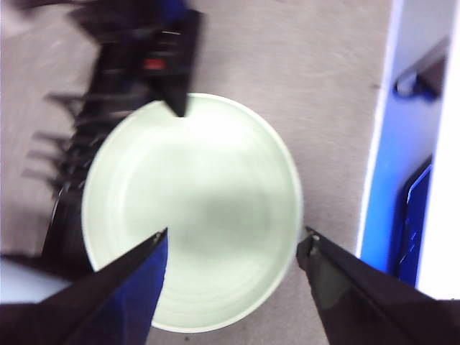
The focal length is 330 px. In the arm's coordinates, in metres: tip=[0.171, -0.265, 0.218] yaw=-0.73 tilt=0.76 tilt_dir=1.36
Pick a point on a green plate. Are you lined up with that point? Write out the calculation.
Green plate: pixel (195, 216)
Where the gripper would land, going straight down: (334, 260)
Gap right in the picture ≈ -0.111 m
Gap up in the picture ≈ 0.040 m
Picture right, in the arm's axes = (cos(yaw), sin(yaw)) = (cos(-0.73), sin(-0.73)) = (0.745, -0.667)
Picture up, in the arm's axes = (-sin(yaw), cos(yaw)) = (0.667, 0.745)
Move = gap right * picture right + gap up * picture up = -0.111 * (0.745, -0.667) + 0.040 * (0.667, 0.745) = (-0.056, 0.104) m
Target = tip + move = (0.171, -0.265) + (-0.056, 0.104) = (0.115, -0.161) m
Length of the move = sqrt((-0.056)^2 + 0.104^2) = 0.118 m
Lined up (within 0.02 m)? 0.118 >= 0.02, so no
